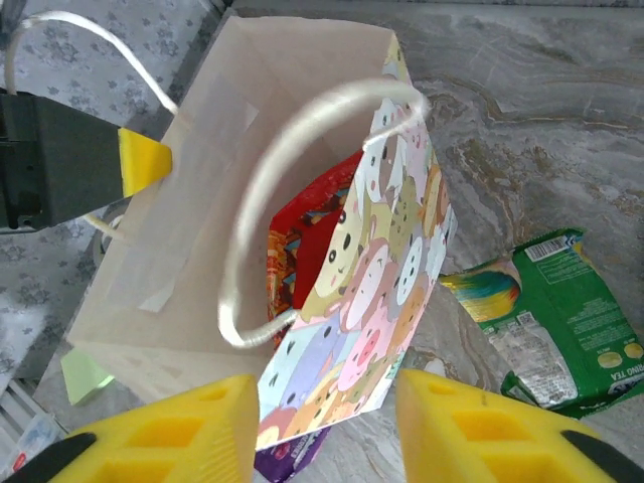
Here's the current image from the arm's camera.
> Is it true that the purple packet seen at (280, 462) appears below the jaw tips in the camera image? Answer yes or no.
yes
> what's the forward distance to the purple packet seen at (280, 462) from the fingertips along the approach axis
about 17.8 centimetres
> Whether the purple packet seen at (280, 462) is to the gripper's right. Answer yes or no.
no
